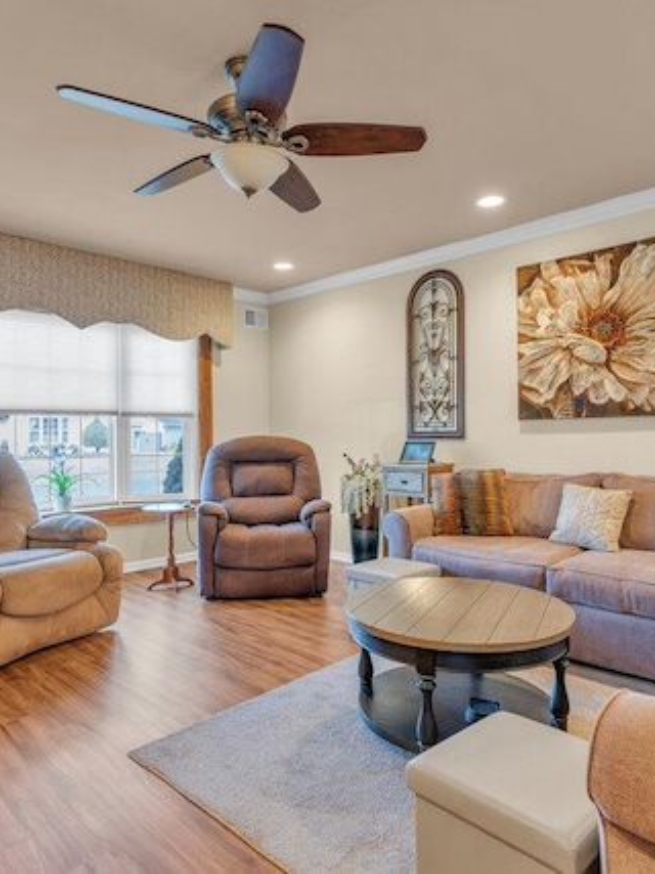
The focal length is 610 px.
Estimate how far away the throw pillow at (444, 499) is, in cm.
397.7
